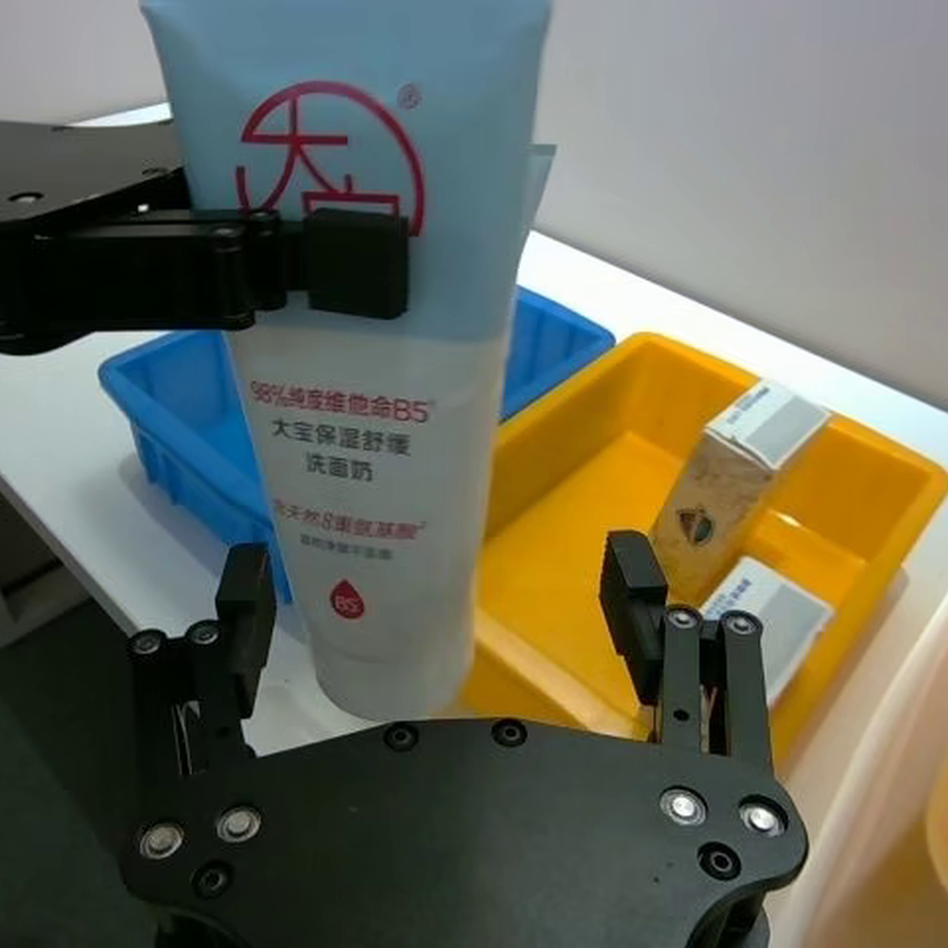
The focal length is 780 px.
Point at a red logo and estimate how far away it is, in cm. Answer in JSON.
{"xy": [313, 153], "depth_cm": 13.4}
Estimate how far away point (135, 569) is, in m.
0.406
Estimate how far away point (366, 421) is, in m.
0.164
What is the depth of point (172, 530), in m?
0.425
